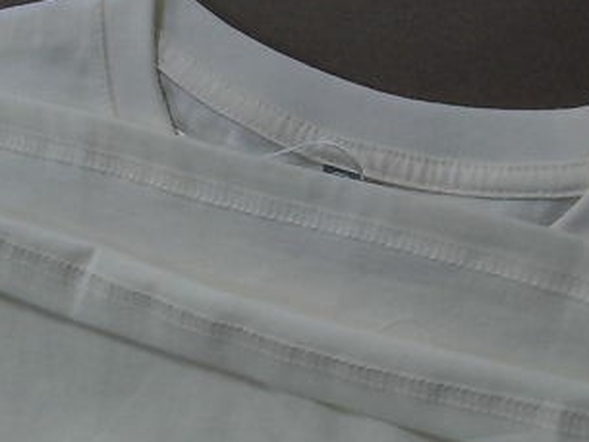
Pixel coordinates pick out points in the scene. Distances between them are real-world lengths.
From pixel (199, 0), how far is pixel (524, 248)?
Answer: about 5.5 in
Give me the depth of pixel (335, 6).
Answer: about 11.9 in
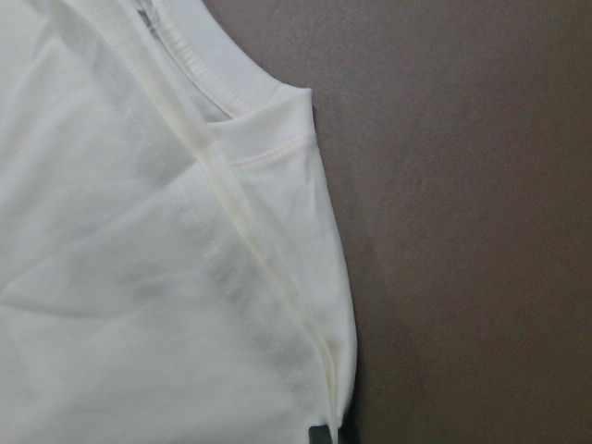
From pixel (561, 373), how far is pixel (527, 43)?
Answer: about 5.5 in
Give me the depth of pixel (527, 43).
Answer: about 7.5 in
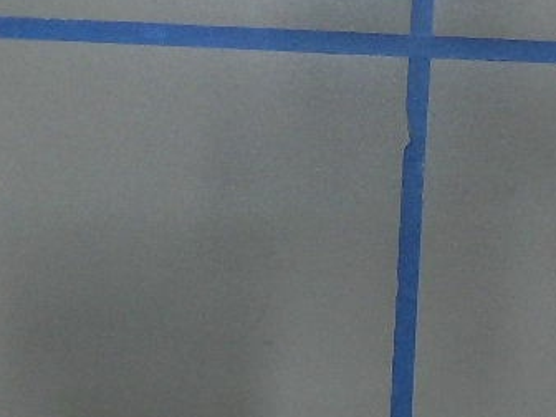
From pixel (447, 313), how far is pixel (497, 305)?
Answer: about 0.9 in
Give me the depth of pixel (108, 222).
Answer: about 14.2 in
